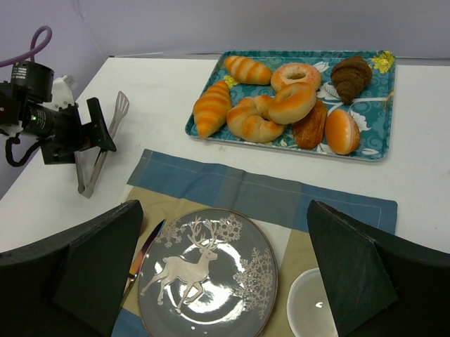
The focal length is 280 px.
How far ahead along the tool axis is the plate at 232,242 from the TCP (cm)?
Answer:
11.0 cm.
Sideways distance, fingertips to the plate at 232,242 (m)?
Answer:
Right by 0.014 m.
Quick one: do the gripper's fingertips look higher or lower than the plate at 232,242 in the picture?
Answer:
Higher.
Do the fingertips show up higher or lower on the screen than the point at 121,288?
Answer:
Higher.
